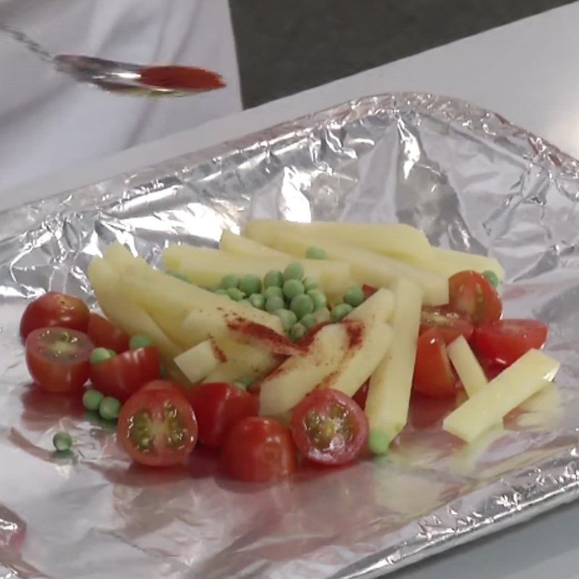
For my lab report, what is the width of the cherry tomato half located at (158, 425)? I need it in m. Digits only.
0.028
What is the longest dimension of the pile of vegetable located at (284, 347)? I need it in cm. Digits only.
19.2
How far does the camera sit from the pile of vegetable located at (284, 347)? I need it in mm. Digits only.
654
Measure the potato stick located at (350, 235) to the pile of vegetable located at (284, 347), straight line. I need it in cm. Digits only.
8.6
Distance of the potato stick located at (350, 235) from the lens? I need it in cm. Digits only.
72.4
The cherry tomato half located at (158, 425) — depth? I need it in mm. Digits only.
627
